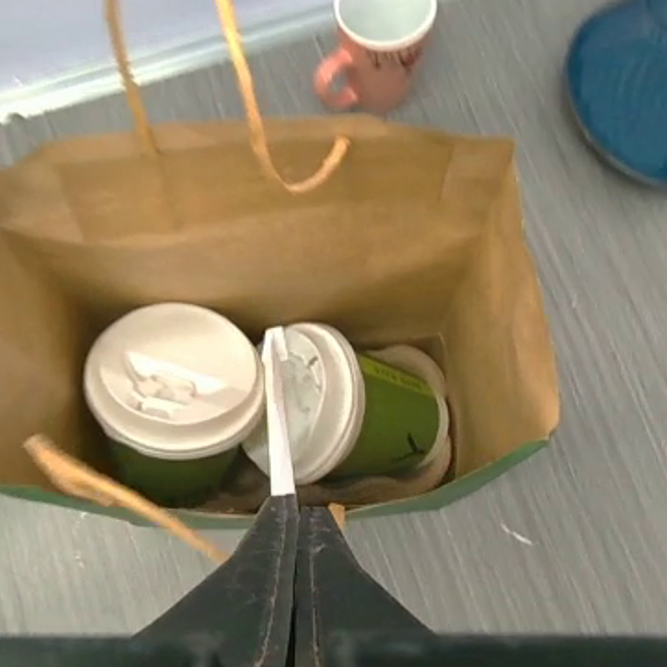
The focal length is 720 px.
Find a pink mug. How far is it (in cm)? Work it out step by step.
Location: (384, 26)
Endpoints: (339, 38), (418, 58)
Apparent size = sqrt((418 - 339)^2 + (58 - 38)^2) = 81 px
Physical size: about 5.6 cm
Distance = focal length * physical size / apparent size = 720 * 5.6 / 81 = 49.8 cm
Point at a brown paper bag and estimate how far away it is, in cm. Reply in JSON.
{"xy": [395, 247], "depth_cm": 33.5}
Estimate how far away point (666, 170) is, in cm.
52.0
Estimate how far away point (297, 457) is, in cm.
38.3
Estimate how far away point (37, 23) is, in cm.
57.8
